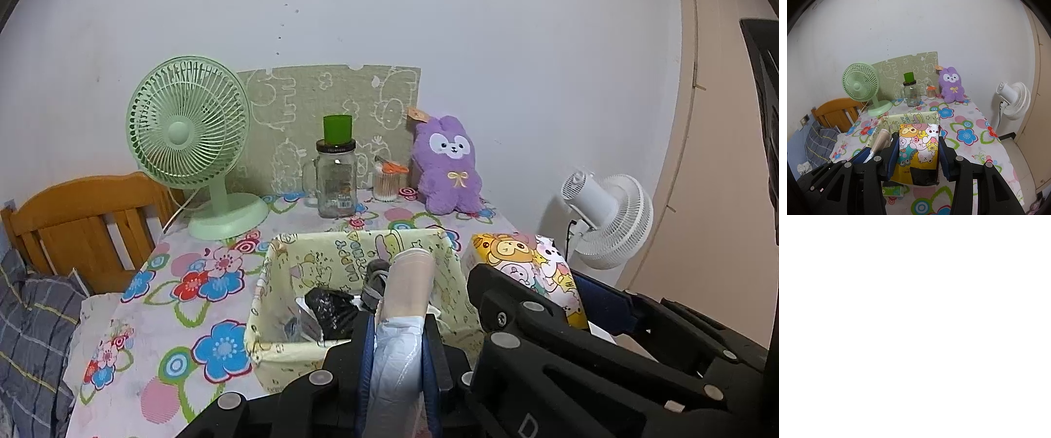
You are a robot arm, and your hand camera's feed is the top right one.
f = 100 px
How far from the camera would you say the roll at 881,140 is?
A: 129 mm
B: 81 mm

A

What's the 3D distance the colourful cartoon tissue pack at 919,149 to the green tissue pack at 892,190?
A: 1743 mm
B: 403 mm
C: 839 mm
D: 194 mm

D

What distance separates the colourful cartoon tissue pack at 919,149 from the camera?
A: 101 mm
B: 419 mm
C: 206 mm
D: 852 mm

A

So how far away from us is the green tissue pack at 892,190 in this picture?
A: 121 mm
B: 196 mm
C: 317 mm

B

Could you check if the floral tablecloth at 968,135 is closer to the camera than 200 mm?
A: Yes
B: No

B

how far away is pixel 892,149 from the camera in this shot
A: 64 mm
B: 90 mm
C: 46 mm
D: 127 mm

B

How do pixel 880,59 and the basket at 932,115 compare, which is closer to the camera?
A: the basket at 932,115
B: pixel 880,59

A

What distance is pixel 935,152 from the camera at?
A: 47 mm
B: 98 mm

B

